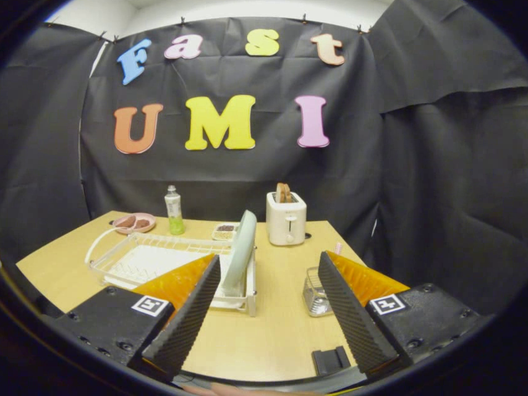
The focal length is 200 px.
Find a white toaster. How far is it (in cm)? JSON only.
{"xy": [285, 217], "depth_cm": 62.8}
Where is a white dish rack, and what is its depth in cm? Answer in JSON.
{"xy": [160, 254], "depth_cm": 48.7}
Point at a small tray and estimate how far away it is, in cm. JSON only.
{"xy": [225, 232], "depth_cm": 71.9}
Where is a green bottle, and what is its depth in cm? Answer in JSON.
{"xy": [173, 210], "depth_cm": 68.1}
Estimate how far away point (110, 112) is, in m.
0.797
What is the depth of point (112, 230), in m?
0.580
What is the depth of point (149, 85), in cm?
81.8
